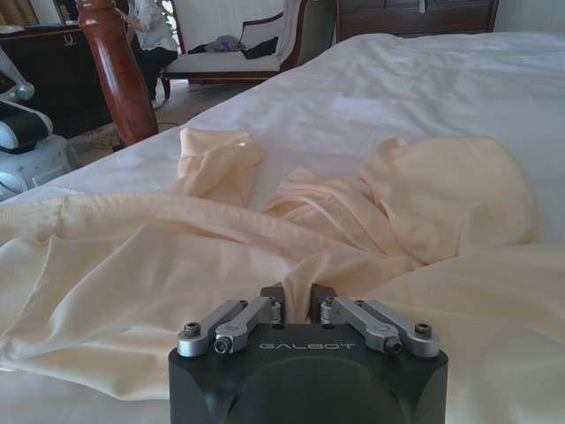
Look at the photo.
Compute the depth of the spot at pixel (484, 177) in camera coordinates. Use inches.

13.3 inches

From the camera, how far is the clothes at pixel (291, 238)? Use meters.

0.288 meters

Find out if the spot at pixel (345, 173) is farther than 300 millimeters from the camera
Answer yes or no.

Yes

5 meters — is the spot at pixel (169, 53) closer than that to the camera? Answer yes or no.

Yes

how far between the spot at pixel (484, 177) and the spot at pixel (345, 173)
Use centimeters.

15.1 centimeters

